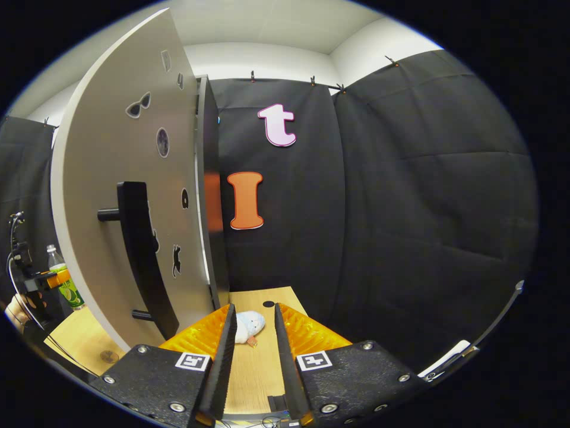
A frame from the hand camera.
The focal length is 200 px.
- Find the distance between pixel <158, 123> and the camera. No need to be exact.
- 2 inches
- Locate the small pale toy with one point. It may not be in the frame, in which case answer 'can't see it'.
- <249, 327>
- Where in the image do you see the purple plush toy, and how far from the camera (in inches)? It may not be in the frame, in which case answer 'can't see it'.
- can't see it
